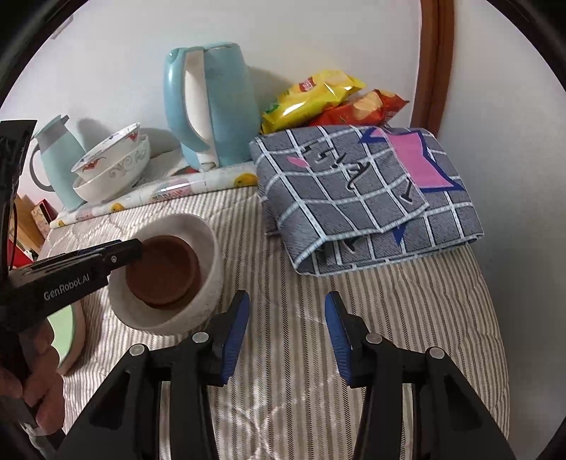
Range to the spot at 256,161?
Depth: 239 mm.

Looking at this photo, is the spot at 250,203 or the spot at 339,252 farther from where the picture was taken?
It's the spot at 250,203.

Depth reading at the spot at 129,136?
Depth: 282 mm.

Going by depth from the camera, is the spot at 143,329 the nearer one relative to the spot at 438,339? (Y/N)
Y

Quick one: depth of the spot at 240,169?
It's roughly 282 mm from the lens.

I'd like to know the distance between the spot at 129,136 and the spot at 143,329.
That's roughly 348 mm.

